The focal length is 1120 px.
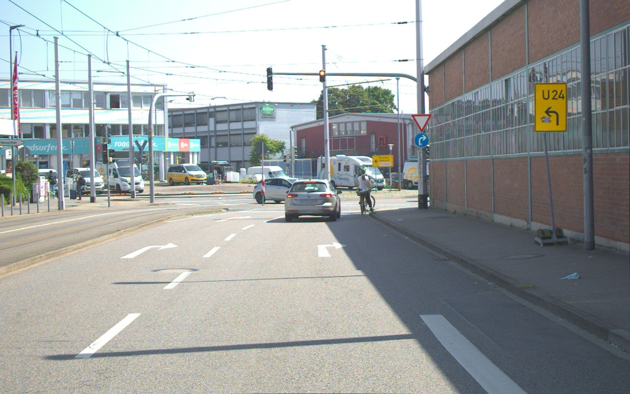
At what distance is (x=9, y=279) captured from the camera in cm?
1743

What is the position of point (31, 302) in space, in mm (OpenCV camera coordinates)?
(-3497, 1356, 13977)

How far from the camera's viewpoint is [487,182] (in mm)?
33648

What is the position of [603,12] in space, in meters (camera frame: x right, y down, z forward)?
(5.17, -3.19, 19.99)

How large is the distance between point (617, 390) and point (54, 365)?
441 cm

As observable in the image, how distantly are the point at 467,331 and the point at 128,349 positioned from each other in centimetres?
336

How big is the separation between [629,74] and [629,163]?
1.45 metres

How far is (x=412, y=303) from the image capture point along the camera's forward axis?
13.8 m

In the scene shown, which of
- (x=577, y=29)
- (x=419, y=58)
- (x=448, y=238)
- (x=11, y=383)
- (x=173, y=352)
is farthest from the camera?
(x=419, y=58)

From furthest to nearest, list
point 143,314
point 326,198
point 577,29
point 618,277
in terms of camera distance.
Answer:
point 326,198 → point 577,29 → point 618,277 → point 143,314

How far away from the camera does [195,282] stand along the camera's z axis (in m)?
16.4

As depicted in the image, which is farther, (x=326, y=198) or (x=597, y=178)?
(x=326, y=198)

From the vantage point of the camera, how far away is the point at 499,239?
2402 cm

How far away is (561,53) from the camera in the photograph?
2322cm

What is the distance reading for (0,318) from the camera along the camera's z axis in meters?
12.5

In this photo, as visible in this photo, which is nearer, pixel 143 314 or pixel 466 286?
pixel 143 314

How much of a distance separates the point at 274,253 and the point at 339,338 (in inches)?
470

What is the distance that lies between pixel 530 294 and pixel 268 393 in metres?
7.03

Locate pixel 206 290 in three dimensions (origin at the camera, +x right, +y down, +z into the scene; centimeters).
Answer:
(-146, 132, 1533)

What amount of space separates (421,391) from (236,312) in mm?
5166

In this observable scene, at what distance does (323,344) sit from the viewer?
10.4 metres

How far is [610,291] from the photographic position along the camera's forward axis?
13.5 metres

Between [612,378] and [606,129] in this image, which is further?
[606,129]
